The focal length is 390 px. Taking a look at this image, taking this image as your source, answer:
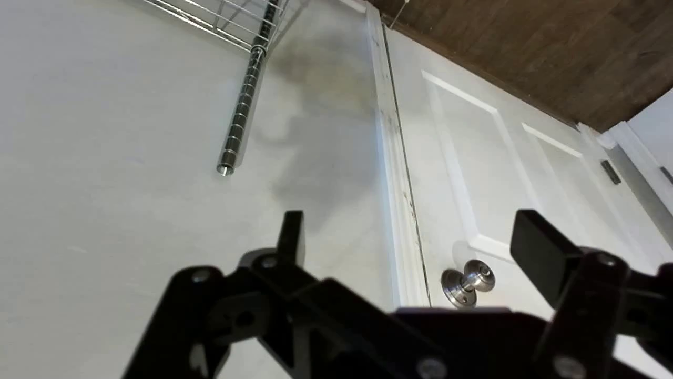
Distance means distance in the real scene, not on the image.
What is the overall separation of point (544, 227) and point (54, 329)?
1.280 ft

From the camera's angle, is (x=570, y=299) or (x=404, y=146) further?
(x=404, y=146)

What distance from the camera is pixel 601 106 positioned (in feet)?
5.020

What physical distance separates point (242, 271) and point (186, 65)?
1.974 feet

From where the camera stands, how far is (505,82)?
4.774 ft

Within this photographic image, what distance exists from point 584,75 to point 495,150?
682 mm

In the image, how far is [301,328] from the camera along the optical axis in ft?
0.311

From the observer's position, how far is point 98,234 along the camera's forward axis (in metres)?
0.398

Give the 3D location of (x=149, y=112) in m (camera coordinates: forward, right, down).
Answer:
(0.527, -0.258, -0.107)

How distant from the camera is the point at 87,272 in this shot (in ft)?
1.225

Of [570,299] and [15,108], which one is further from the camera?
[15,108]

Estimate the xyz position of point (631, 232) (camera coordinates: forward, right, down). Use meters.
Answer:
(1.149, 0.873, 0.125)

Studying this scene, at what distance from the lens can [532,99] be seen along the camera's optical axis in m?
1.503

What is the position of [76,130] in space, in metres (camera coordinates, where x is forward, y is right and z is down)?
(0.457, -0.310, -0.072)

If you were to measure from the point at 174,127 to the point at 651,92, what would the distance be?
5.686 ft

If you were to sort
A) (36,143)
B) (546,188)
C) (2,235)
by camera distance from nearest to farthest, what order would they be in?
(2,235), (36,143), (546,188)

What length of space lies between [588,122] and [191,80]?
63.21 inches

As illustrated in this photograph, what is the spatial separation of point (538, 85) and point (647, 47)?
0.351 meters

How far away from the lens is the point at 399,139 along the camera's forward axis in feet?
2.703

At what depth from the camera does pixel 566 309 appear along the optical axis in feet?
0.289

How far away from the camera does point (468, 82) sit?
1.312m

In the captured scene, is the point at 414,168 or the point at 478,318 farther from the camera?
the point at 414,168

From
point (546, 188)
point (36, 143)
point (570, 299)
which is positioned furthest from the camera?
point (546, 188)
